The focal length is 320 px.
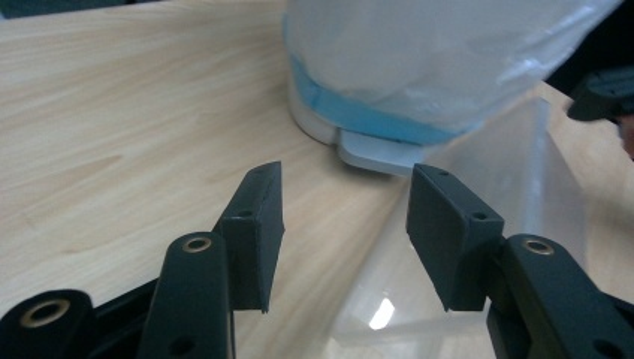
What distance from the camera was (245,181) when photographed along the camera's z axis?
9.4cm

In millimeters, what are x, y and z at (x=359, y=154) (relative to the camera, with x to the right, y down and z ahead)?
(33, -18, 245)

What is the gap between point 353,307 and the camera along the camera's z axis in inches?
7.89

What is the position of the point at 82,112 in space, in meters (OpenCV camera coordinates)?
(-0.175, -0.050, 0.241)

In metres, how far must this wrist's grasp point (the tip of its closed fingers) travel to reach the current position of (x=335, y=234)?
0.122

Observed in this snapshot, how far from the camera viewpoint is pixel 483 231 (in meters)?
0.074

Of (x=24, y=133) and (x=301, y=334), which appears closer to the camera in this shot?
(x=301, y=334)

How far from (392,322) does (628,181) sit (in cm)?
37.9

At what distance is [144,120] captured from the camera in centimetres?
25.2

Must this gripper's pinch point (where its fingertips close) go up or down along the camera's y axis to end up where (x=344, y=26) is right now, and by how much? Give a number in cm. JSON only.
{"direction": "up", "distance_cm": 9.7}

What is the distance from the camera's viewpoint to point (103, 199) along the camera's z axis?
20.3cm

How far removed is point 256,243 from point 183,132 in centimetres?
20.7

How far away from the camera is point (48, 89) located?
248mm

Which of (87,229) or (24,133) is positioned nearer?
(87,229)

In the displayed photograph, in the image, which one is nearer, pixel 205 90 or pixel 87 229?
pixel 87 229

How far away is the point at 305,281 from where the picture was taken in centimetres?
20.3

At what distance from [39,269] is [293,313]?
0.453 feet

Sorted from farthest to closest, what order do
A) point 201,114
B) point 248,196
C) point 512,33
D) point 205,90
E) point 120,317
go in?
1. point 205,90
2. point 201,114
3. point 512,33
4. point 248,196
5. point 120,317

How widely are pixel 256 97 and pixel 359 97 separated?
0.368 feet

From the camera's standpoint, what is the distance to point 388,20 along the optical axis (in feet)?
0.585

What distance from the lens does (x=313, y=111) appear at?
0.256m

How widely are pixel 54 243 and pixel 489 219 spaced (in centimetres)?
21.6

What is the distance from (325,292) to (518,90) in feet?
0.621

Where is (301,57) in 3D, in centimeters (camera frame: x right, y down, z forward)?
(-1.0, -8.9, 23.7)

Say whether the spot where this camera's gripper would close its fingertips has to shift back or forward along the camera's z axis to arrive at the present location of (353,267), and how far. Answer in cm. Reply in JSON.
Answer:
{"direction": "forward", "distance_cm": 10.6}

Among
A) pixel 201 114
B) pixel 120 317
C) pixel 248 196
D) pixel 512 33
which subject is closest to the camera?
pixel 120 317

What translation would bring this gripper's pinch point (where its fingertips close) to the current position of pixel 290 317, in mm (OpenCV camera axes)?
(-25, 74, 75)
